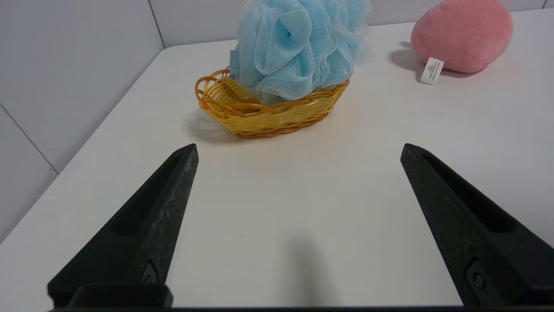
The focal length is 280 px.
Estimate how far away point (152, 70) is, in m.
0.511
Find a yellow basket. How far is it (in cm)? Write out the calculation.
Position in the image: (264, 110)
Opposite edges: (197, 99), (329, 111)
Size in pixels = √((329 - 197)² + (111 - 99)²) = 133 px
Actual size ≈ 14.6 cm
Distance from the camera = focal length · actual size / size in pixels = 280 · 14.6 / 133 = 30.7 cm
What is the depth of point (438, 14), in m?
0.374
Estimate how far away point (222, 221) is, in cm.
23.4
